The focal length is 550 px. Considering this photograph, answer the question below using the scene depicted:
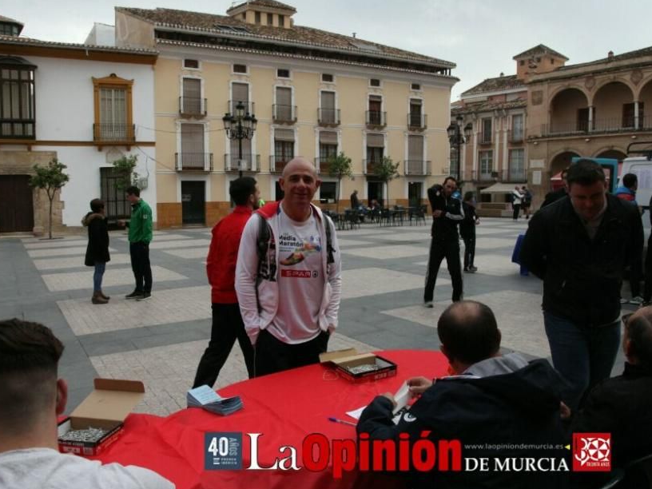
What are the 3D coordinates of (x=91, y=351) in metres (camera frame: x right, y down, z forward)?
(-2.42, 1.11, 5.58)

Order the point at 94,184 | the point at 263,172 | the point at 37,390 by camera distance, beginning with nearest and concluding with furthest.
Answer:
the point at 37,390 → the point at 94,184 → the point at 263,172

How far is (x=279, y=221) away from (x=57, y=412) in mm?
1973

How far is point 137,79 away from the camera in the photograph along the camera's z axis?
83.9ft

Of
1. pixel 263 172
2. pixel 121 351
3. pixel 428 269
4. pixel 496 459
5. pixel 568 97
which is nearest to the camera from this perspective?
pixel 496 459

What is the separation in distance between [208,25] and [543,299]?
30218 mm

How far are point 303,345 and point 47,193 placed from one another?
22708mm

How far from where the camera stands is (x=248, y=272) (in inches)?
122

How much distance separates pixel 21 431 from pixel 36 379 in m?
0.11

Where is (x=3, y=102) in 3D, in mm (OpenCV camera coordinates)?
(-13584, -5975, 22568)

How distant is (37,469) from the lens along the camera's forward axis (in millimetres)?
1084

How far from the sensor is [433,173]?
35.2 meters

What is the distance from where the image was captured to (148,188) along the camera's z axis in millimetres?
25909

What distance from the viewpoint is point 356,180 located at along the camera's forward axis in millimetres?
32219

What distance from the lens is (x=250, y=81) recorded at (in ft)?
94.7

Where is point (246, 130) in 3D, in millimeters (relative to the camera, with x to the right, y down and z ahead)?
(-3369, -4822, 22936)

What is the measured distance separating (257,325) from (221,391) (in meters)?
0.67

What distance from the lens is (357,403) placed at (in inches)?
90.1

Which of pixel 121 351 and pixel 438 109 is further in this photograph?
pixel 438 109

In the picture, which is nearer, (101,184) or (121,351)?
(121,351)

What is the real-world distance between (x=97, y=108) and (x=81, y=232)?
5.68 meters

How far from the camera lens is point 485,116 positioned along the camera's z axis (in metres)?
48.1

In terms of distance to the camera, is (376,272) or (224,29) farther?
(224,29)
